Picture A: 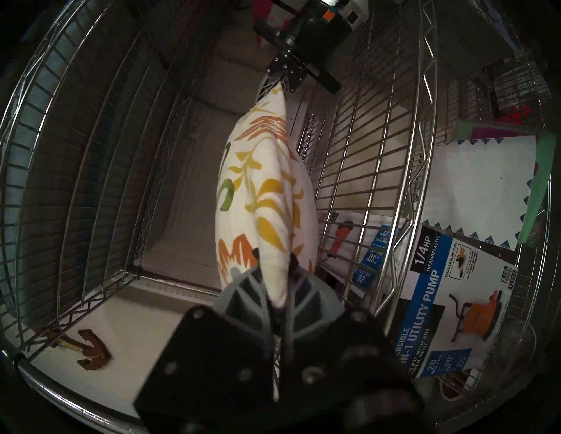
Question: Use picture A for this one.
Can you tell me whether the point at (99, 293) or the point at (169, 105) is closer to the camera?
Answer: Should be the point at (99, 293).

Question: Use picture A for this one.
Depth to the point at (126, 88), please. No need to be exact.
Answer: The point at (126, 88) sits about 294 millimetres away.

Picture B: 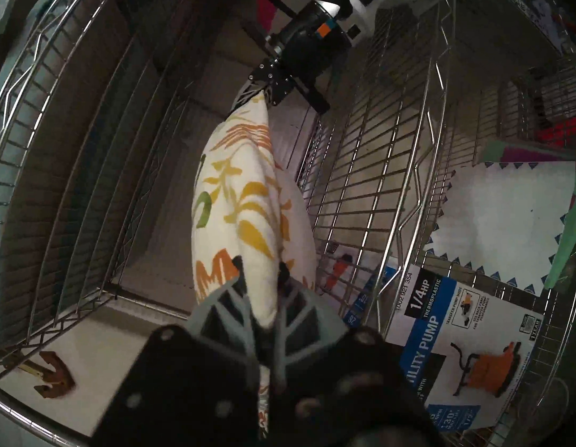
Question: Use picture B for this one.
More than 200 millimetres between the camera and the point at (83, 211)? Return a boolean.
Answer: True

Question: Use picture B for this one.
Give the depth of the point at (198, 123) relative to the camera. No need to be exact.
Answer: Estimated at 730 millimetres.

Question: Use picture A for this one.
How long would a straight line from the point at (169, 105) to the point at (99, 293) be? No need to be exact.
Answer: They're about 454 millimetres apart.

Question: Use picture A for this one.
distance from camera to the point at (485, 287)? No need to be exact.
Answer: It's roughly 263 millimetres from the lens.

